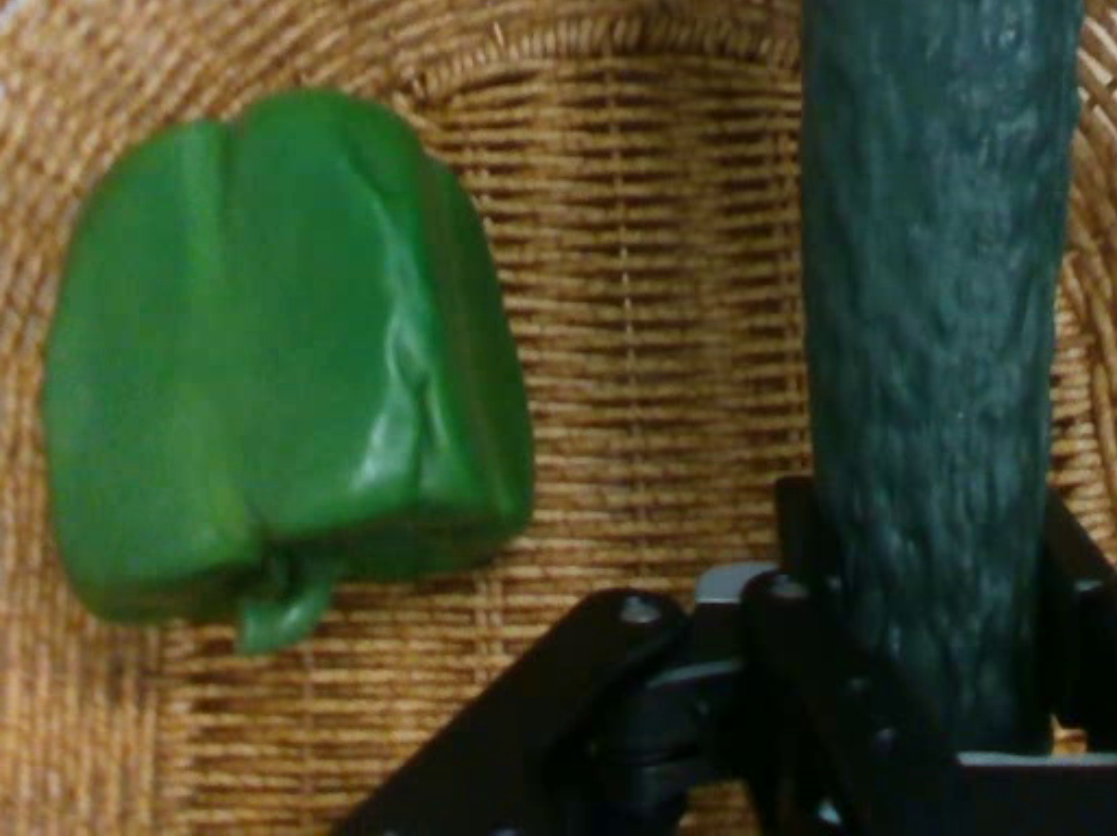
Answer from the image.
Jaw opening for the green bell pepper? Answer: 2.9 in.
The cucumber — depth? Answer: 5.5 in.
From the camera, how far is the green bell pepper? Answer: 7.4 in.
